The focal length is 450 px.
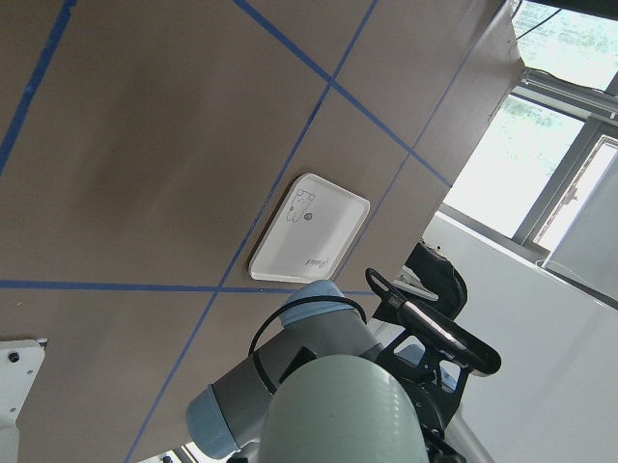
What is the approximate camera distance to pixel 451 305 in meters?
2.038

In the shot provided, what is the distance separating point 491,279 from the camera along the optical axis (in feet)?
7.629

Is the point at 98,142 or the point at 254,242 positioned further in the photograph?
the point at 254,242

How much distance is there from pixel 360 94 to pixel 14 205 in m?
0.557

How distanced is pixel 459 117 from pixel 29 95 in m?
0.990

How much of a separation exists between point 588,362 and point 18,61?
2.390 metres

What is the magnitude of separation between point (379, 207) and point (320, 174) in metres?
0.299

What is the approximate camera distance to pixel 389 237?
1226 mm

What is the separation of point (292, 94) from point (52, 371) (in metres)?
0.511

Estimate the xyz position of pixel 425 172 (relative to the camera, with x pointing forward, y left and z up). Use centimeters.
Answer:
(117.6, -30.5, 16.1)

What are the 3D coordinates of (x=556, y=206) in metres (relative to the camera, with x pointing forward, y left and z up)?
(2.454, -1.358, 0.146)

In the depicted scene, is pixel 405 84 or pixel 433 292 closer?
pixel 405 84

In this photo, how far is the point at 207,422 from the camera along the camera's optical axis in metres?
0.478

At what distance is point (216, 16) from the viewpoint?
50.9cm

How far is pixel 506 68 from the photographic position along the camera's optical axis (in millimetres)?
1207

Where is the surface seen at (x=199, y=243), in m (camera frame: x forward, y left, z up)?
(0.684, 0.167, -0.016)

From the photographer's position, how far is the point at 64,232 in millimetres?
510

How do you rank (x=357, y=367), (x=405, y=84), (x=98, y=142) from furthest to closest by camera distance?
(x=405, y=84), (x=98, y=142), (x=357, y=367)

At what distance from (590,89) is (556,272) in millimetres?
1287

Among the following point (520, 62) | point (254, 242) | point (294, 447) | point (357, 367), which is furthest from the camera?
point (520, 62)

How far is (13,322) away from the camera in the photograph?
0.522 m

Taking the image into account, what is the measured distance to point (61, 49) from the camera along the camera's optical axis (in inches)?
16.20
